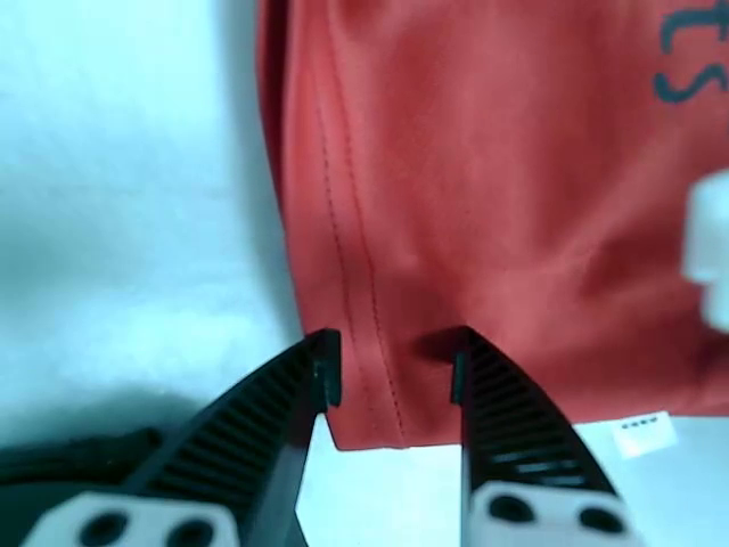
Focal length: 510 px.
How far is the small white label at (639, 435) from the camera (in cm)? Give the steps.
Actual size ≈ 1.7 cm
Edges: (617, 443), (672, 425)
Apparent size = √((672 - 617)² + (443 - 425)²) = 58 px
Depth = focal length × actual size / apparent size = 510 × 1.7 / 58 = 14.9 cm
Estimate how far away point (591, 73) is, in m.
0.111
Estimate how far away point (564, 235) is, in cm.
12.5
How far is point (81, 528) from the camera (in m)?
0.071
